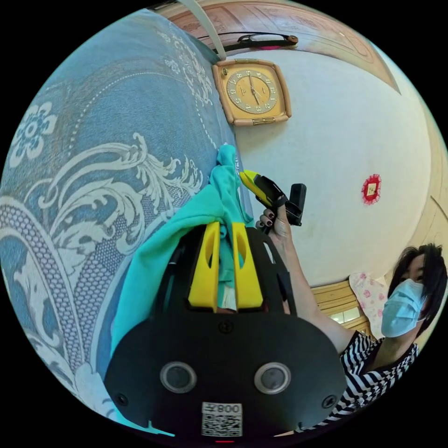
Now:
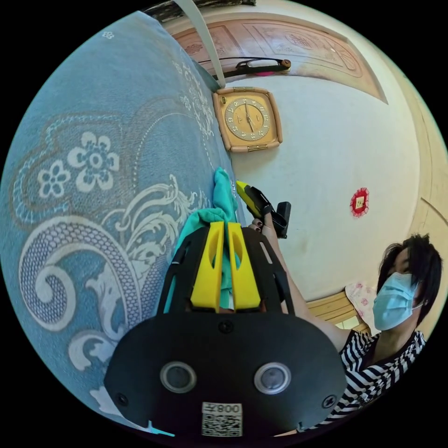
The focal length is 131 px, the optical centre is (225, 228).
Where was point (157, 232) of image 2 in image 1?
[100, 207]
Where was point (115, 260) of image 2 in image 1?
[38, 248]
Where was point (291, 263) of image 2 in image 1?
[297, 247]
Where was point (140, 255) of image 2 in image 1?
[69, 241]
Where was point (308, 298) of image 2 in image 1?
[312, 284]
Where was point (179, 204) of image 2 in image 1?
[148, 171]
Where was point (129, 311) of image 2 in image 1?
[60, 316]
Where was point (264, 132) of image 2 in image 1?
[271, 105]
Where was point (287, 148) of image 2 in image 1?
[296, 124]
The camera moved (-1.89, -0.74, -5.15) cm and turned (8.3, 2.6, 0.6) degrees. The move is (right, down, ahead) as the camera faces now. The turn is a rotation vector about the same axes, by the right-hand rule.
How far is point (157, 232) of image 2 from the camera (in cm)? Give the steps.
In image 1: (100, 207)
Lens distortion: too large to triangulate
Depth ≈ 10.6 cm
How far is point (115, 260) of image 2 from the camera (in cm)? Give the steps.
In image 1: (38, 248)
Lens distortion: too large to triangulate
Depth ≈ 6.2 cm
